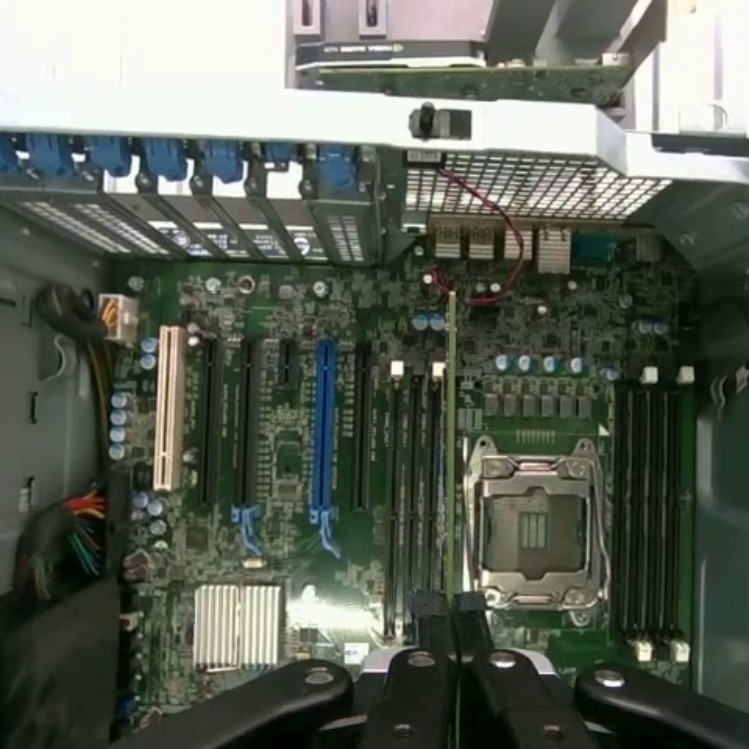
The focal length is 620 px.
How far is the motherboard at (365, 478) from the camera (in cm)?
33.9
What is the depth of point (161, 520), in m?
0.33
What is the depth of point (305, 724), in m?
0.08
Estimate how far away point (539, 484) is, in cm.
33.2
